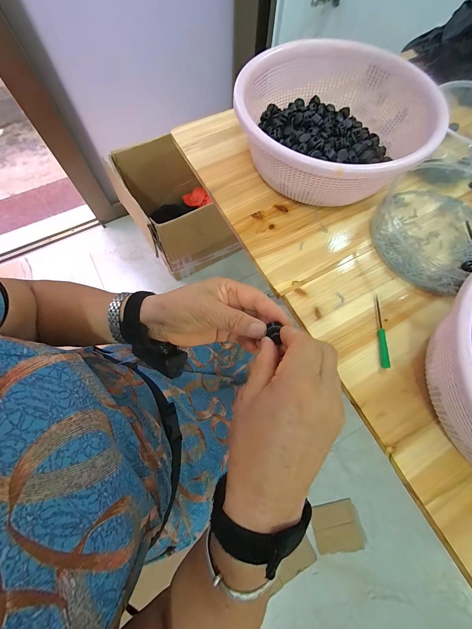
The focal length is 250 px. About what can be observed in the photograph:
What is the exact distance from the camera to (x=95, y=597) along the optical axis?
166 millimetres

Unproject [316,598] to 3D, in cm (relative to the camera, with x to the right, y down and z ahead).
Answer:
(26.2, 92.1, 80.9)

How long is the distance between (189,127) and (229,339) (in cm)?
43.0

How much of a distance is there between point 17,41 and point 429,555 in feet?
7.160

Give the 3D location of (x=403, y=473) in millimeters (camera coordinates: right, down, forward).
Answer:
(180, 172, 269)

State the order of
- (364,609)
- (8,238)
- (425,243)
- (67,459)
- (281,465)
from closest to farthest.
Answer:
(281,465)
(67,459)
(425,243)
(364,609)
(8,238)

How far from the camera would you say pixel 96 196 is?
4.138ft

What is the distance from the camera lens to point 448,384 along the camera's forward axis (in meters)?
0.239

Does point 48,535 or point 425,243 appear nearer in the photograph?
point 48,535

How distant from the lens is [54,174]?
1.517 metres

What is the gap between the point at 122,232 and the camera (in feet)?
4.377

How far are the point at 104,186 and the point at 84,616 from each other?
4.804 feet

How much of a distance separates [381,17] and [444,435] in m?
1.563

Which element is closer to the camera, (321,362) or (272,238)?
(321,362)

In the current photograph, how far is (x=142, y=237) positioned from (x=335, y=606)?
1669 millimetres

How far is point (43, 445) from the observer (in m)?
0.179

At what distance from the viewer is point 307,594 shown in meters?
0.822

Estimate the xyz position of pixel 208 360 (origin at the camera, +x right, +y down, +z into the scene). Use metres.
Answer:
(-0.061, 0.101, 0.549)

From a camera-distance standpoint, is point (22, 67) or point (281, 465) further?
point (22, 67)

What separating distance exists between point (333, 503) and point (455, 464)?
2.832 ft

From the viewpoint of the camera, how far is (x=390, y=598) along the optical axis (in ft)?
2.650

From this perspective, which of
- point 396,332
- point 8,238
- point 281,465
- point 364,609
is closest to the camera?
point 281,465

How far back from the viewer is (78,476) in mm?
194
